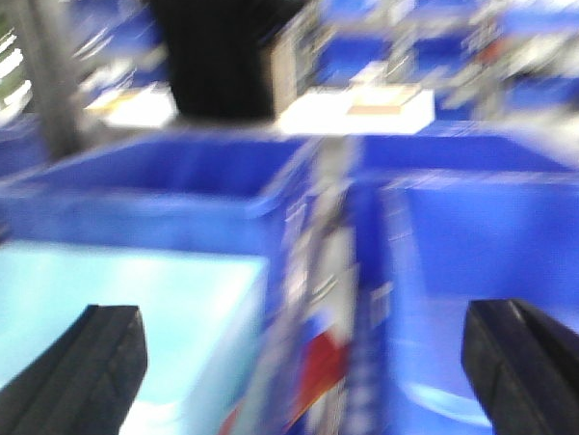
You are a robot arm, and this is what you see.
Operator: Which is farther out, the spot at (433, 227) or the spot at (76, 112)?
Robot: the spot at (76, 112)
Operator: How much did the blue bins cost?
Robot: I can't tell from a photo what the blue bins cost.
Operator: Measure the spot at (47, 206) to the spot at (76, 61), straight line. [centimetres]
Robot: approximately 47.8 centimetres
Operator: How much farther off is the bin at (162, 295) than the spot at (18, 434)? [centimetres]
Robot: approximately 37.3 centimetres
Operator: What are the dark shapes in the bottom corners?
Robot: They look like the gripper's own fingers.
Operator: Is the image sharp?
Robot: No, it's blurry.
Operator: how far between the bin at (162, 295) and the spot at (76, 112)
[centimetres]
Robot: approximately 60.9 centimetres
